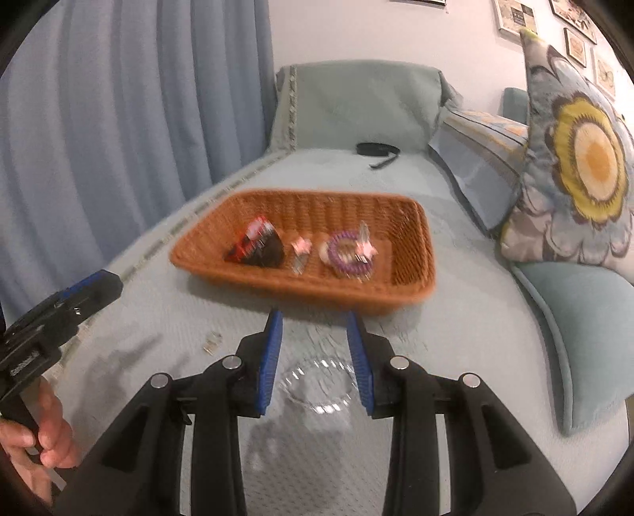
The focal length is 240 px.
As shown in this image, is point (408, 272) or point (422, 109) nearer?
point (408, 272)

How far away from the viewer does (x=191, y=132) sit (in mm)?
652

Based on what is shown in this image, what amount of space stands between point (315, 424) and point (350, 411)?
0.097ft

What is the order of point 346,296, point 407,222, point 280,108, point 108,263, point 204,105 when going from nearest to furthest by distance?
point 346,296, point 407,222, point 108,263, point 204,105, point 280,108

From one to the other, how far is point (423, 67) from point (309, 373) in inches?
48.89

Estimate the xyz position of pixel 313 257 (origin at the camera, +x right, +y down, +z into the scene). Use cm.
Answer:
(-0.2, 0.0, 31.0)

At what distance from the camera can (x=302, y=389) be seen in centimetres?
18.6

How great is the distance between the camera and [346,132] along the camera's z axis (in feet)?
3.235

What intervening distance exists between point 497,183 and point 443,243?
7.84 inches

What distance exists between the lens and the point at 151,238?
44.2 cm

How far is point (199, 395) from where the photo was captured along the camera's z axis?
2.32 inches

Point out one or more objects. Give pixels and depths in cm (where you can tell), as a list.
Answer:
- sofa [396,317]: 24.3 cm
- wicker basket [237,270]: 22.4 cm
- floral cushion [574,174]

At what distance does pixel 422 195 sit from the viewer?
52.0 centimetres

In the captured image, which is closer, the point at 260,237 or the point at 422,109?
the point at 260,237

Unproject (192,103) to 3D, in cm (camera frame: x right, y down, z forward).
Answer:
(-40.2, -50.2, 60.7)

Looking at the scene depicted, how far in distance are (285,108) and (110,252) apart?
3.169ft

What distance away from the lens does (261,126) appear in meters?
1.081

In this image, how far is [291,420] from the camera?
16.3 centimetres
